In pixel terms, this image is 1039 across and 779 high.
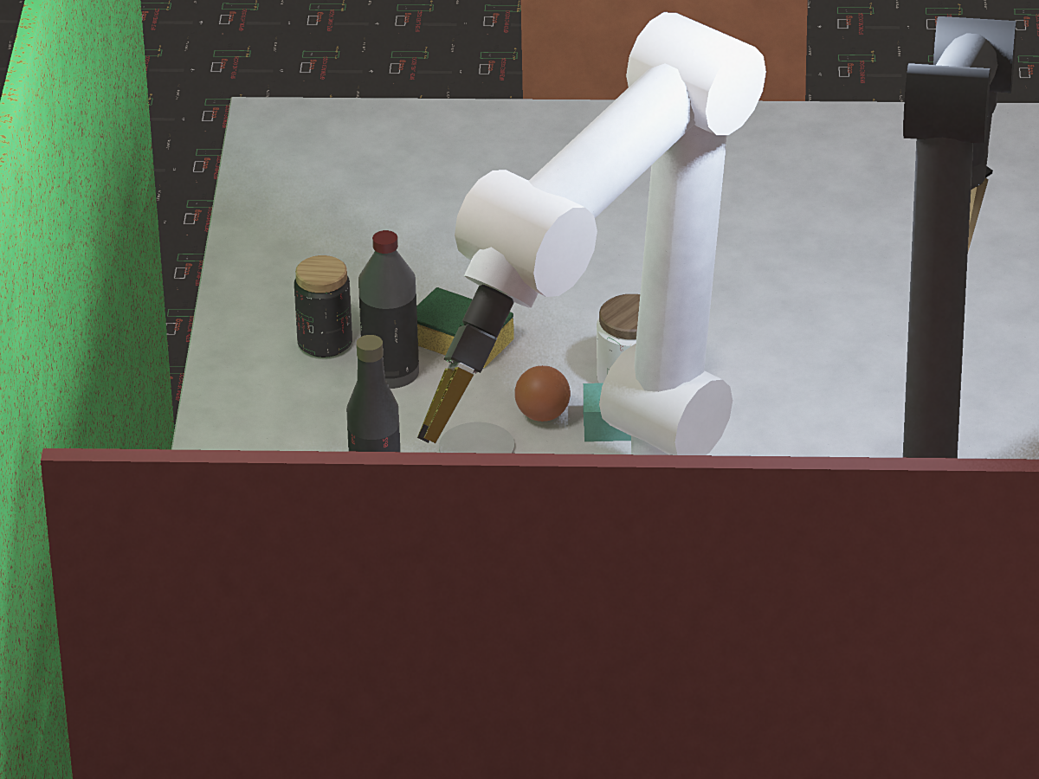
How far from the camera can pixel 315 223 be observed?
5857mm

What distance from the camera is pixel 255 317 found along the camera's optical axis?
224.25 inches

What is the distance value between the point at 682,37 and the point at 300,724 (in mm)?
895

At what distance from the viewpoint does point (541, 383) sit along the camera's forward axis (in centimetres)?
547.1

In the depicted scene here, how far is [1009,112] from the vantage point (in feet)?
19.797

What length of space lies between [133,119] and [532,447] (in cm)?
83.0

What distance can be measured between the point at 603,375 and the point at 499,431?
15.1cm

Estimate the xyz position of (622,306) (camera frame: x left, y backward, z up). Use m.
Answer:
(-0.123, -5.526, 0.099)

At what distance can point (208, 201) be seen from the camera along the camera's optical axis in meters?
7.588

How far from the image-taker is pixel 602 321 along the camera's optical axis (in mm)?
5507

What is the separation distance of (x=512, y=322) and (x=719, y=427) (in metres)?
0.428

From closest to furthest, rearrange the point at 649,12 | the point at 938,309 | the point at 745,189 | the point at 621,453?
the point at 938,309 < the point at 621,453 < the point at 745,189 < the point at 649,12

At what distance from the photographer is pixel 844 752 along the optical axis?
15.388 ft

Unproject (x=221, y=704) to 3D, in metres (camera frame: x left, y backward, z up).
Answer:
(0.302, -4.688, -0.320)

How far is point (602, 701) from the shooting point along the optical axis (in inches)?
183.61

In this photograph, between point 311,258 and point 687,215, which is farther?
point 311,258

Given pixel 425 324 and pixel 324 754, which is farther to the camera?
pixel 425 324
